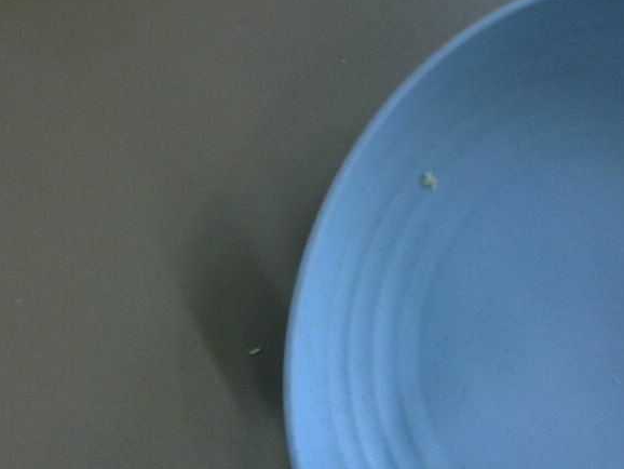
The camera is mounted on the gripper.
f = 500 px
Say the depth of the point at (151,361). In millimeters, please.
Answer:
About 154 millimeters.
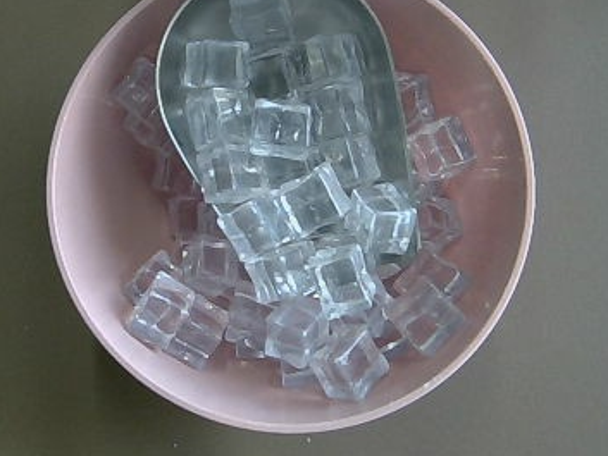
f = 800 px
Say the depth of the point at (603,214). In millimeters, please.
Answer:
About 426 millimeters.
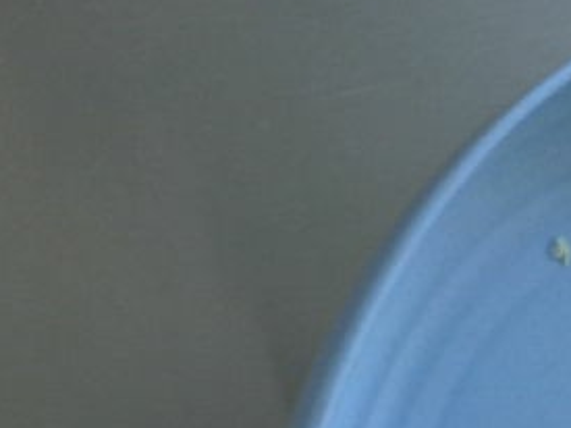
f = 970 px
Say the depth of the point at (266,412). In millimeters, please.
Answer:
About 273 millimeters.
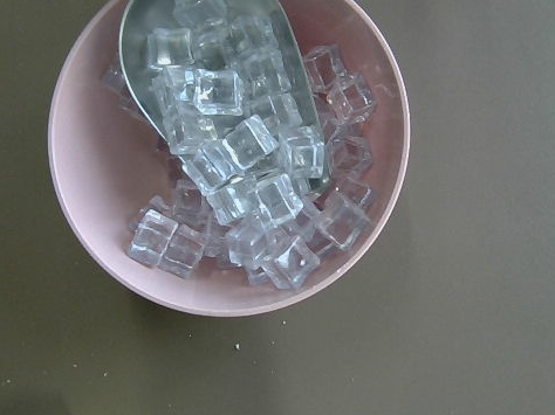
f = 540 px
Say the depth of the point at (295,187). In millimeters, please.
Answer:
About 301 millimeters.
